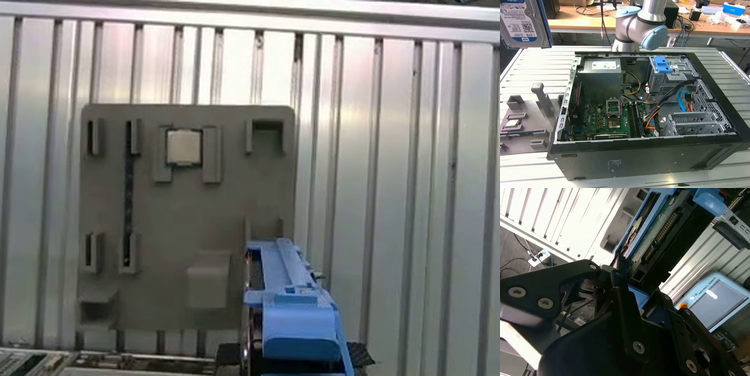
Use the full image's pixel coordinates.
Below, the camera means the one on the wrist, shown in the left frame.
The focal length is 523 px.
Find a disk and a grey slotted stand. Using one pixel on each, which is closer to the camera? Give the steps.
Disk: pixel (290, 339), depth ~ 12.4 cm
Grey slotted stand: pixel (146, 279), depth ~ 50.3 cm
Compare the depths: 12.4 < 50.3
Answer: disk
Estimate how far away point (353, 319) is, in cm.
51.6
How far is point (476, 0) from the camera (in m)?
1.38
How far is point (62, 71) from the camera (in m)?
0.52
